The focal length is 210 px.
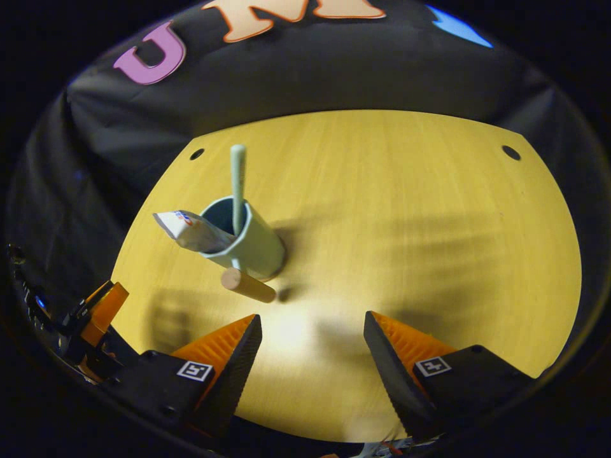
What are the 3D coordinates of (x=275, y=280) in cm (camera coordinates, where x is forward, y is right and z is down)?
(26.4, -4.0, 7.8)

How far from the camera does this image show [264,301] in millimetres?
211

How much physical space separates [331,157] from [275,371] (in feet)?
1.316

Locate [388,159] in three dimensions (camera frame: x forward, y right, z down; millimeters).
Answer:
(324, 147, -142)

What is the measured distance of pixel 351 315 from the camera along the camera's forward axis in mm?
214

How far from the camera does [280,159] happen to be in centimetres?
39.7

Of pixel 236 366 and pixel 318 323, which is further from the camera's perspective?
pixel 318 323

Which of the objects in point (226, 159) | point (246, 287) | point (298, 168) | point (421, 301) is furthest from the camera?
point (226, 159)

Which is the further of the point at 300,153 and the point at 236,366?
the point at 300,153

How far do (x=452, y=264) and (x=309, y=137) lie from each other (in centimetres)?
39.4

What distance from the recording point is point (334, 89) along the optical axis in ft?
1.289

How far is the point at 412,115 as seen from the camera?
388mm

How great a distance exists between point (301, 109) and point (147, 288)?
0.613 metres

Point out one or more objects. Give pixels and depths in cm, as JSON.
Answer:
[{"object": "cup", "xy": [251, 242], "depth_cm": 19.8}, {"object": "desktop", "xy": [413, 210], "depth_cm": 26.0}]

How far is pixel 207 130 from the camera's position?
0.560m

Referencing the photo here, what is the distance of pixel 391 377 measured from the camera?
67 mm

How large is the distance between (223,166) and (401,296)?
1.536 ft

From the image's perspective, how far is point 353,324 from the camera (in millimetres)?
207
